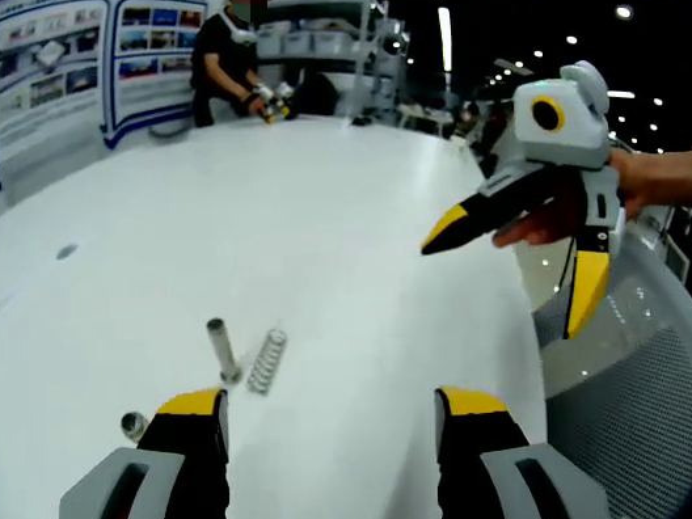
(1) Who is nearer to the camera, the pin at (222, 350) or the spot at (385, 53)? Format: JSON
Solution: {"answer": "pin at (222, 350)"}
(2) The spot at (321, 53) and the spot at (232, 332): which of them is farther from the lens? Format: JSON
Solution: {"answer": "spot at (321, 53)"}
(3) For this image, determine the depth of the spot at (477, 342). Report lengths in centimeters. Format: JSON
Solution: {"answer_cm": 23.5}
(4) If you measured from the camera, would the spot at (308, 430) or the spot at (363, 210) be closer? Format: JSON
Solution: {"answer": "spot at (308, 430)"}
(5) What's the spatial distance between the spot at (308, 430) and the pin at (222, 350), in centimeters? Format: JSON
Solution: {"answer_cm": 7.6}
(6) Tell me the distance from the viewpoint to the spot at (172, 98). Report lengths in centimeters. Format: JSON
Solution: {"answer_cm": 174.1}
